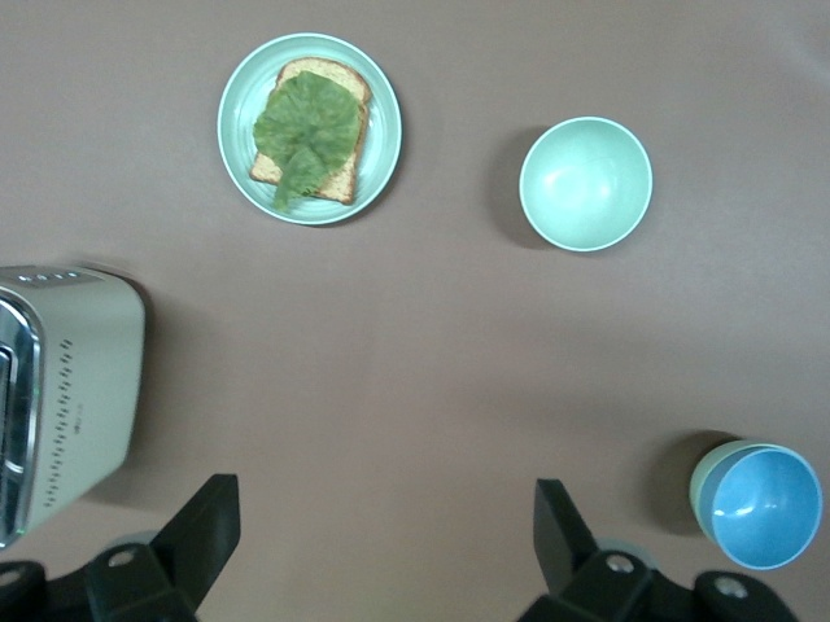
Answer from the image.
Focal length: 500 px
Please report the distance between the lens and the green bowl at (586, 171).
21.6 in
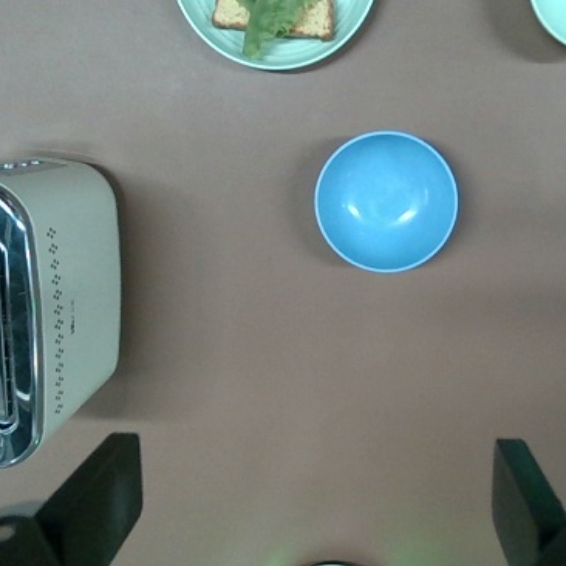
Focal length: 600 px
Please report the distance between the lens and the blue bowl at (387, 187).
24.0 in
